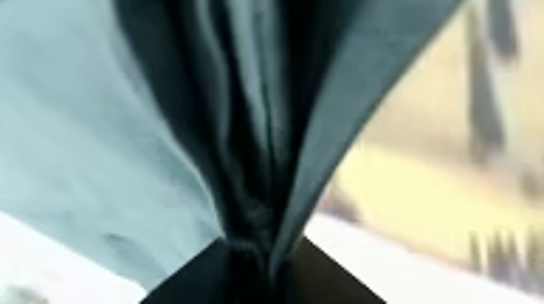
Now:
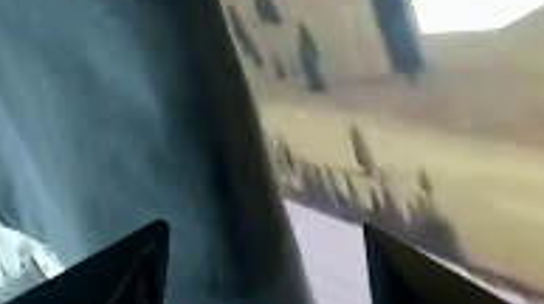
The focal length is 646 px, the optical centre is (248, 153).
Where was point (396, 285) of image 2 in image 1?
on the gripper
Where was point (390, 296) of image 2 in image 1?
on the gripper
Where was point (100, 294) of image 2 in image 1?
on the gripper
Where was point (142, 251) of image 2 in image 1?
on the gripper
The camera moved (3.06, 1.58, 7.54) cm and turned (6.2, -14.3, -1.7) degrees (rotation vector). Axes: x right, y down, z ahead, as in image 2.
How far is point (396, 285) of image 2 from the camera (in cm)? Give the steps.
In image 1: it moves with the camera, so can't triangulate
Depth: about 16.5 cm
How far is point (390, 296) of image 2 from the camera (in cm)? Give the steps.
In image 1: it moves with the camera, so can't triangulate
Depth: about 17.0 cm
